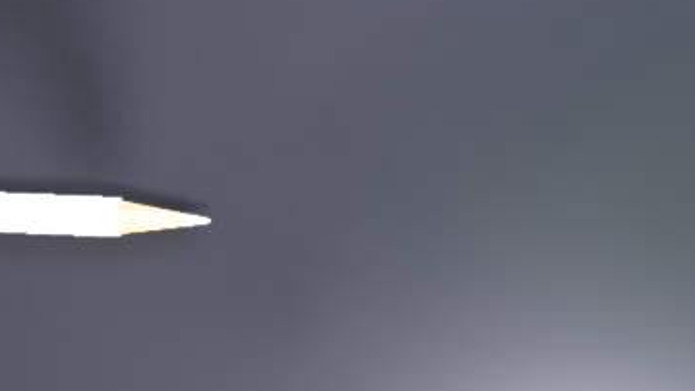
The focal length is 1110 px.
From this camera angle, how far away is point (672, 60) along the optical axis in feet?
0.791

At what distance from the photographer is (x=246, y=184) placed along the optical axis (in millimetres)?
244

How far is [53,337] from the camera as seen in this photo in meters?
0.246

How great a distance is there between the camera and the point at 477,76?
242 mm

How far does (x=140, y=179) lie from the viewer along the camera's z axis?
0.800ft

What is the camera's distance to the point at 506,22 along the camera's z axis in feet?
0.790

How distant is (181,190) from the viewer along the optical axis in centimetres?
24.4

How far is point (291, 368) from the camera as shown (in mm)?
246

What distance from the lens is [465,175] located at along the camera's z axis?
0.243 metres
